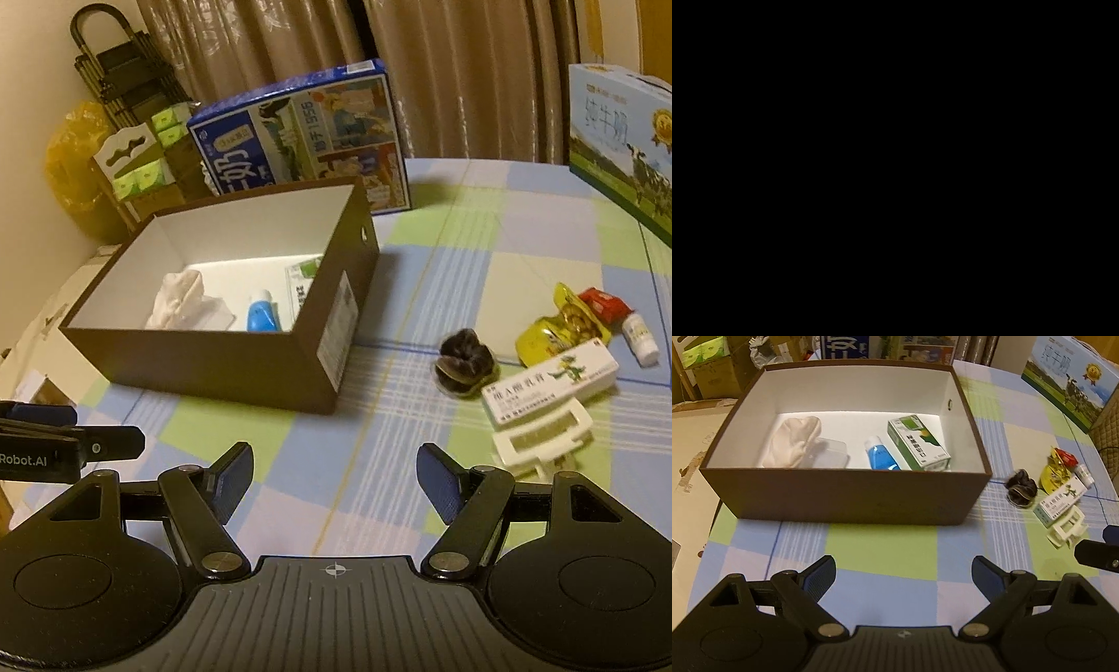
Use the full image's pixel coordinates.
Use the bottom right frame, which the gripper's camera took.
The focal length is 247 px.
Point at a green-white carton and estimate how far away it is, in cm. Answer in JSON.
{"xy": [918, 443], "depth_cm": 38.4}
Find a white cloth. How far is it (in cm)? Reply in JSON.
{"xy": [794, 441], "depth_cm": 33.7}
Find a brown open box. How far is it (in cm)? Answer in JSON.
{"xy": [843, 494], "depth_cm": 26.6}
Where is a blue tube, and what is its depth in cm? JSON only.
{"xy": [882, 454], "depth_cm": 37.2}
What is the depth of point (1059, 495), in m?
0.36
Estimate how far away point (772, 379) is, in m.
0.36
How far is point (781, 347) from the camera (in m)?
0.85
